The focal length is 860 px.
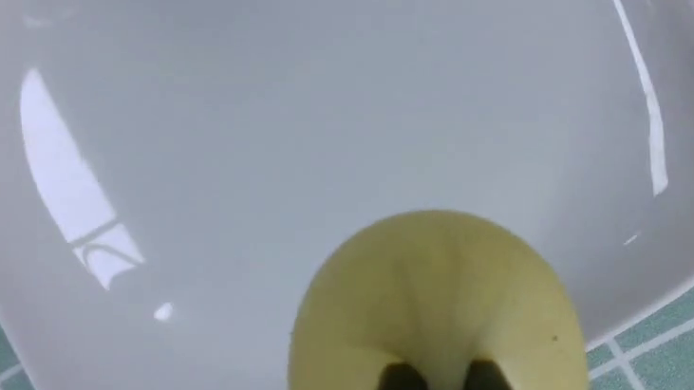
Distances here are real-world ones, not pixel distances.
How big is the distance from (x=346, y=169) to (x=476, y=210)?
4.4 centimetres

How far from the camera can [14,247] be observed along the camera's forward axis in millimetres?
308

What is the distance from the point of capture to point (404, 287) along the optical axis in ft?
0.398

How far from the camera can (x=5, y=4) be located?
1.025 feet

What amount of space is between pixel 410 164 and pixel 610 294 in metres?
0.073

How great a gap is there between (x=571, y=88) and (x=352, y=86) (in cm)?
6.9

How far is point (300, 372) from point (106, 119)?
0.633 feet

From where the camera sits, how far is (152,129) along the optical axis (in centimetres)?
29.8

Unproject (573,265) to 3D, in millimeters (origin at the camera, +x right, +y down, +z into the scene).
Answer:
(69, 21, 258)

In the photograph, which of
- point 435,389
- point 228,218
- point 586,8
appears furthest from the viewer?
point 228,218

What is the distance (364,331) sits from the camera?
0.123m

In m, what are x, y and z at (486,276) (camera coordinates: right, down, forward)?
(0.020, 0.012, 0.121)

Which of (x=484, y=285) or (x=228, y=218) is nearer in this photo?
(x=484, y=285)

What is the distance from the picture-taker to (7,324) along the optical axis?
0.298m

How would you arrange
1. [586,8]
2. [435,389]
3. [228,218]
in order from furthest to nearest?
[228,218] > [586,8] > [435,389]

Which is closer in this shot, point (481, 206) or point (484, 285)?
point (484, 285)

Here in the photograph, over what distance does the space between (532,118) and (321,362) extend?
0.503ft

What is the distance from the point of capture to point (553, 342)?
124 millimetres

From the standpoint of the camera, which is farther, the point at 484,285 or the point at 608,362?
the point at 608,362

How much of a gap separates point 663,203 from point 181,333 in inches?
6.36

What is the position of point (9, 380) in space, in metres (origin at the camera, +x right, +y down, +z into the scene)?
(-0.121, 0.067, 0.319)

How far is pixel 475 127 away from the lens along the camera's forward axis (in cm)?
26.7

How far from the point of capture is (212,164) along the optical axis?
291 mm
